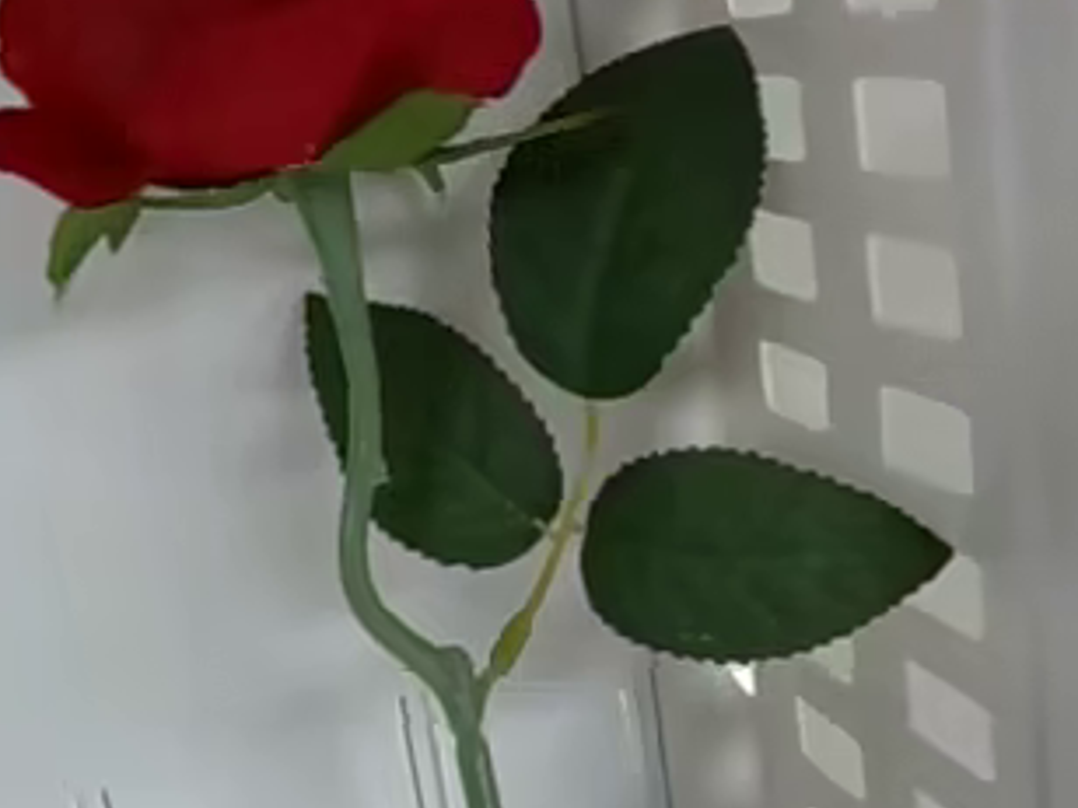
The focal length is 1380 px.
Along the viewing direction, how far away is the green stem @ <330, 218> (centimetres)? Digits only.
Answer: 20.2
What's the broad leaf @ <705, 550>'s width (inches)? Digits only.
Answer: 1.2
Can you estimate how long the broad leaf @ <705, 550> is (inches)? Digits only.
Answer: 2.0
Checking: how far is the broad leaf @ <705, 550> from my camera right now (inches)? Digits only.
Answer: 8.6
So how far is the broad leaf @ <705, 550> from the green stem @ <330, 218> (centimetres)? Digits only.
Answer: 7.8
